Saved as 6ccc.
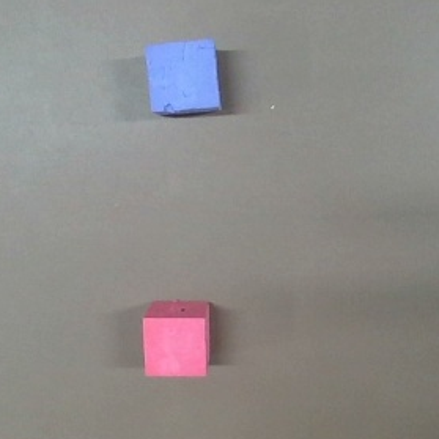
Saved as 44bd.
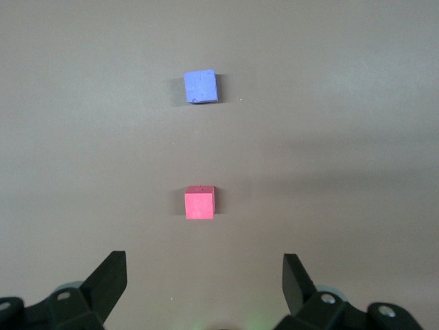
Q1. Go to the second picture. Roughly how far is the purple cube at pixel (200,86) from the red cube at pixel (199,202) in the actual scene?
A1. approximately 0.241 m

